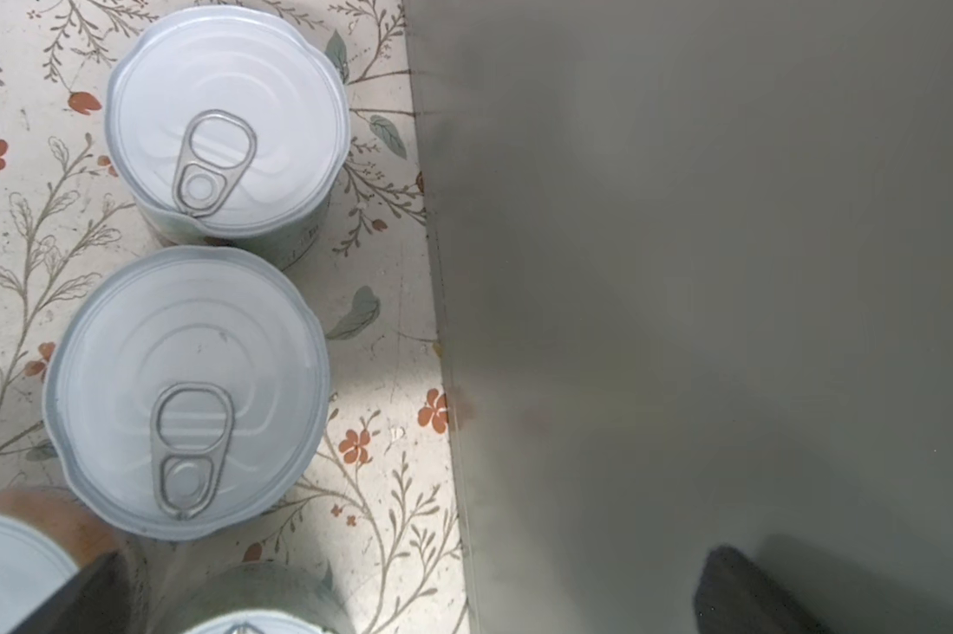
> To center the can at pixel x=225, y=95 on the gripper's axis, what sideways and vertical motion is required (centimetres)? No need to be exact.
left by 6 cm, up by 5 cm
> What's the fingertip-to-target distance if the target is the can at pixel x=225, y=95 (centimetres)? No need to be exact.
around 15 cm
